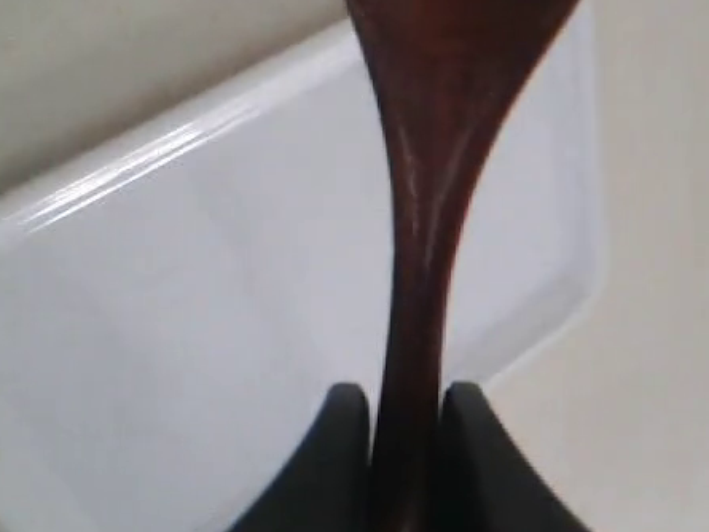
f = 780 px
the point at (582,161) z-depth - 35.9 centimeters
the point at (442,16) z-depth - 9.8 centimeters
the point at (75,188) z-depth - 24.0 centimeters
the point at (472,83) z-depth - 9.9 centimeters
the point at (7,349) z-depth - 25.4 centimeters
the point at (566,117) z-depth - 34.1 centimeters
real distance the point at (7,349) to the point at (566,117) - 23.7 centimeters
